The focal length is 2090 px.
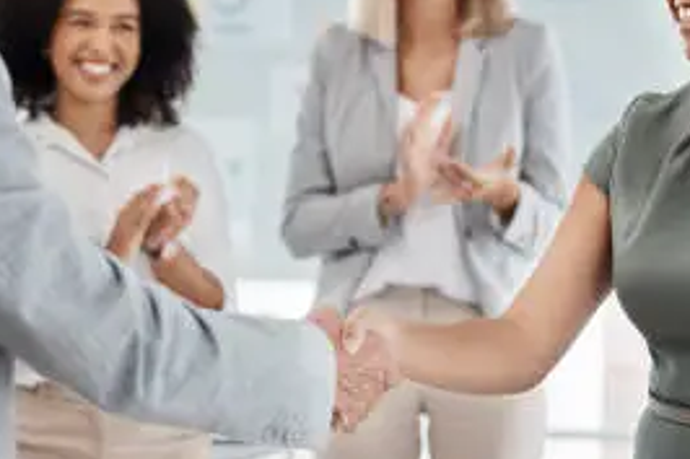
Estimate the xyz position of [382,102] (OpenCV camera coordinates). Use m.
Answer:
(0.07, -0.23, 3.71)

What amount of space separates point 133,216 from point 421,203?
56 cm

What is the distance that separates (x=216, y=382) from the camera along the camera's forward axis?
2070mm

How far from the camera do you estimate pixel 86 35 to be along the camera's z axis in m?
3.49

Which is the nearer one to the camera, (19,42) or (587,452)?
(19,42)

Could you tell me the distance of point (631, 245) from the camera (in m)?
2.19

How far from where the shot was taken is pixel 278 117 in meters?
6.69

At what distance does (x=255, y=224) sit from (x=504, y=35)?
3.04 meters

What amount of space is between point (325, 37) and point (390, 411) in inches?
27.8

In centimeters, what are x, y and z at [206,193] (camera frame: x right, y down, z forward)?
(-23, -6, 354)

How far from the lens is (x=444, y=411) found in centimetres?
351

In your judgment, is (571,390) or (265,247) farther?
(571,390)

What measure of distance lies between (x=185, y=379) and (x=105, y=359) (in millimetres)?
112

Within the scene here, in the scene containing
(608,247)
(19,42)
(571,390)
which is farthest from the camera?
(571,390)

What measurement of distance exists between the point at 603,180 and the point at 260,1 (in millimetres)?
4456

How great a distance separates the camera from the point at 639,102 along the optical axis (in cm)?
233

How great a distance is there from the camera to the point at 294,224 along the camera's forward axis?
368cm

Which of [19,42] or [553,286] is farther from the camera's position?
[19,42]

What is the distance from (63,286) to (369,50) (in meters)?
1.89

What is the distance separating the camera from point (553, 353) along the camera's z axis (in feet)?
7.92

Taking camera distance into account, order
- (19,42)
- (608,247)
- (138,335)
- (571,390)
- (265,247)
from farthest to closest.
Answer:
(571,390)
(265,247)
(19,42)
(608,247)
(138,335)

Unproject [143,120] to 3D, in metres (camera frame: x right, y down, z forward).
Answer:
(-0.34, -0.19, 3.60)

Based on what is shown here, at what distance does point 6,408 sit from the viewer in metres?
1.95
